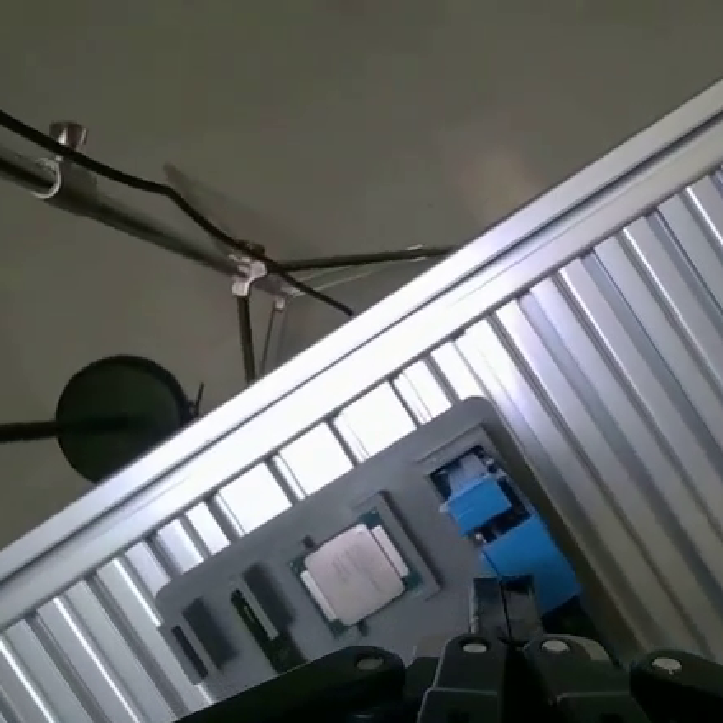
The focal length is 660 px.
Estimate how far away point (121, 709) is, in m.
0.34
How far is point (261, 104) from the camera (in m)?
1.15
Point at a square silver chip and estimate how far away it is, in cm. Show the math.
Pixel: (351, 569)
Opposite edges: (332, 539), (375, 612)
Span in pixels = √((375 − 332)² + (612 − 539)²) = 85 px
True span ≈ 4.2 cm
Distance = focal length × true span ÷ span in pixels = 660 × 4.2 ÷ 85 = 32.6 cm
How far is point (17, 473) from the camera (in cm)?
114.7
